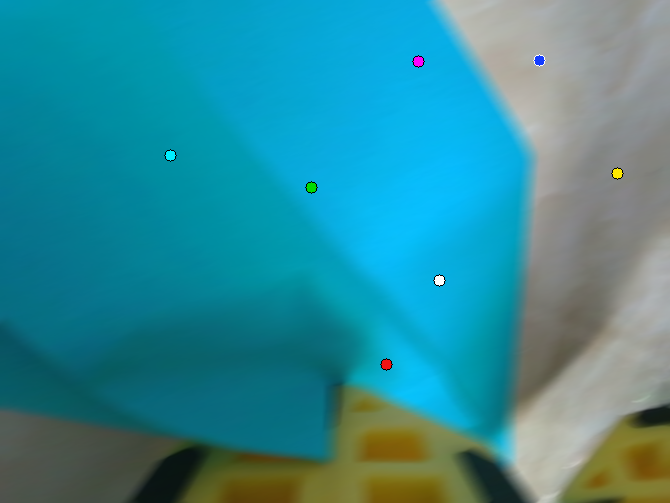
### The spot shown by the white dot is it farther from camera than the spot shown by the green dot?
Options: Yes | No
Yes

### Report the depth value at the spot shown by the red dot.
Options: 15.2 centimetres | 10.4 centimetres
10.4 centimetres

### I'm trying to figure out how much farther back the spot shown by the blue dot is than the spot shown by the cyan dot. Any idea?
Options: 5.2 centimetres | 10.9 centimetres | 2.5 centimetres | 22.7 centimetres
5.2 centimetres

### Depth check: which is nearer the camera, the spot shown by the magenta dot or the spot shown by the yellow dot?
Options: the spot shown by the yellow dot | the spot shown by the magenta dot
the spot shown by the magenta dot

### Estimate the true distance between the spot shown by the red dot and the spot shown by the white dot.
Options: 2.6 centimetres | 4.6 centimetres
2.6 centimetres

